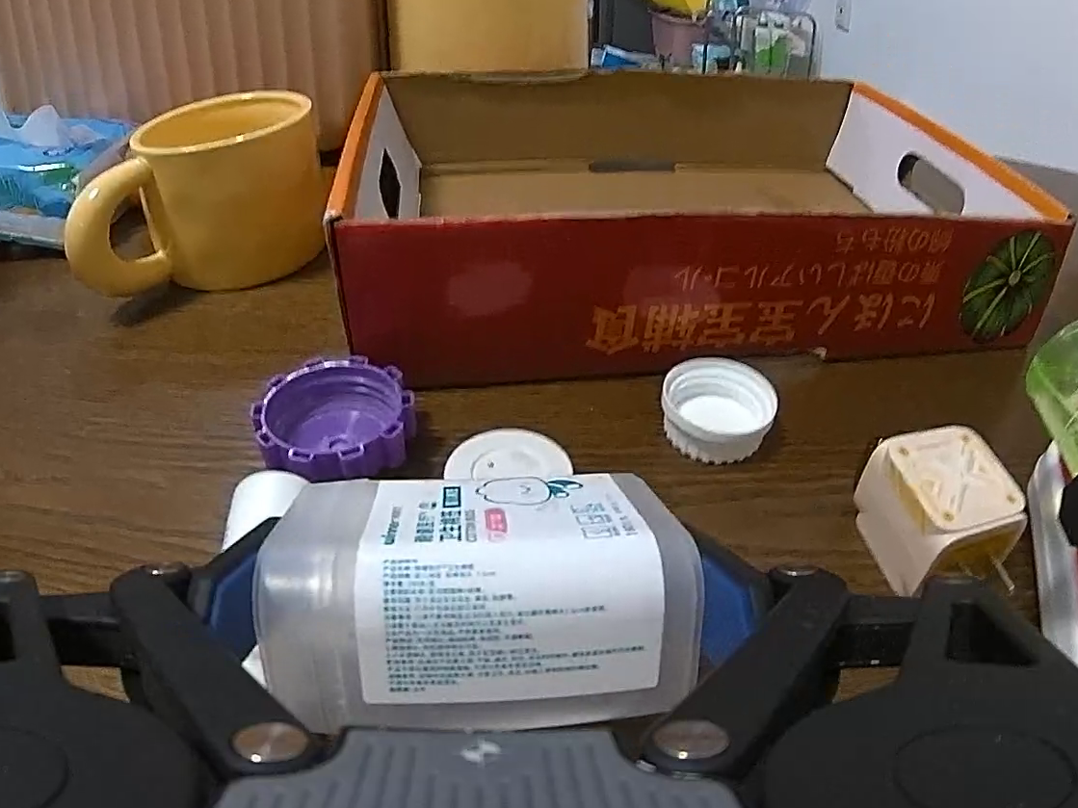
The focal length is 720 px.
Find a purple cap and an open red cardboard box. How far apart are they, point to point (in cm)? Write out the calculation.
Purple cap: pixel (332, 422), depth ≈ 24.9 cm
Open red cardboard box: pixel (678, 301), depth ≈ 25.6 cm
Gap in the image plane ≈ 13.1 cm
Depth gap = 25.6 - 24.9 = 0.7 cm
Straight-line distance = √(gap in the image plane² + depth gap²) = √(13.1² + 0.7²) = 13.1 cm
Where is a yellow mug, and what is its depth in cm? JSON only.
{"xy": [217, 195], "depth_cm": 31.5}
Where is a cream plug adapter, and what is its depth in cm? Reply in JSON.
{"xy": [938, 504], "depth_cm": 17.3}
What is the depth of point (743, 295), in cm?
25.7
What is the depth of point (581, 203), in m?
0.420
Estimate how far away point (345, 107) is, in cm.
46.0
